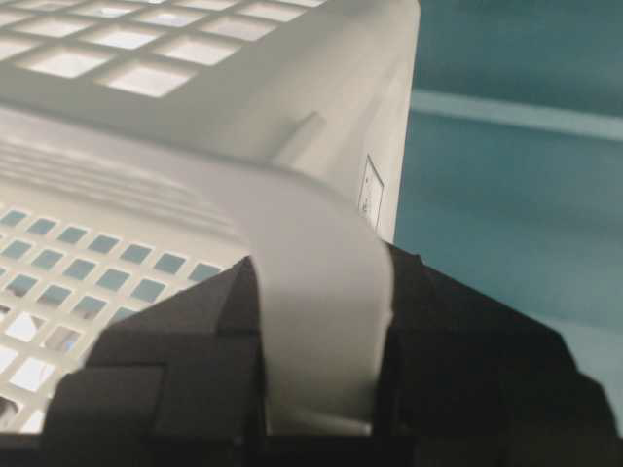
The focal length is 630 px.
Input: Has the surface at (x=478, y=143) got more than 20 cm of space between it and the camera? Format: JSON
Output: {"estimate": true}
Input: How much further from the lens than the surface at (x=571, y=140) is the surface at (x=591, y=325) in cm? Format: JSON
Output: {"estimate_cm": 7.3}
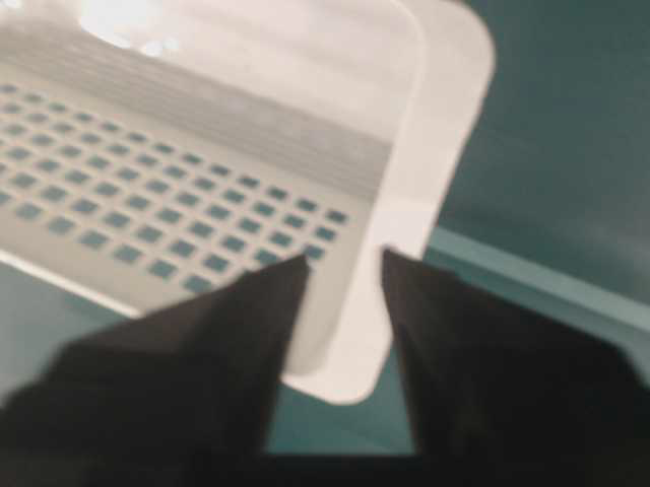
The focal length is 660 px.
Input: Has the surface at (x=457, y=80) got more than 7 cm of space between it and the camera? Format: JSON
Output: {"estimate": true}
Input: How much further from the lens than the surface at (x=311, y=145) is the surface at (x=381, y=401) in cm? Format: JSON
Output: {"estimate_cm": 7.8}
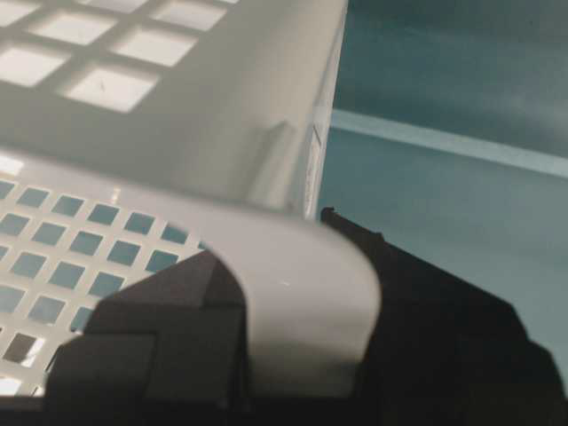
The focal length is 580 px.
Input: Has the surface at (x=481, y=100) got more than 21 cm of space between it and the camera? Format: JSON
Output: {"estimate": true}
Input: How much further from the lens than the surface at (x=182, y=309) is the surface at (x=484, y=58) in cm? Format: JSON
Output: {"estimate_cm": 20.0}
